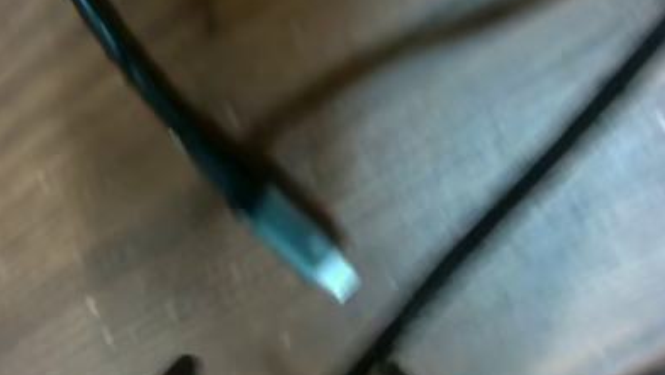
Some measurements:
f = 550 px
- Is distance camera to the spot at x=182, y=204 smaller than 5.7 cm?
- no
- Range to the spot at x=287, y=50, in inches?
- 3.9 in
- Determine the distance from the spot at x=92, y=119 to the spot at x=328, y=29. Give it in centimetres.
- 5.0 cm
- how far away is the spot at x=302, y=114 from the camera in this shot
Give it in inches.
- 4.2 in
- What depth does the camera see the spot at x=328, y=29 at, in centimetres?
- 9.8 cm
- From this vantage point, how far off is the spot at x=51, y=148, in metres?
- 0.111 m
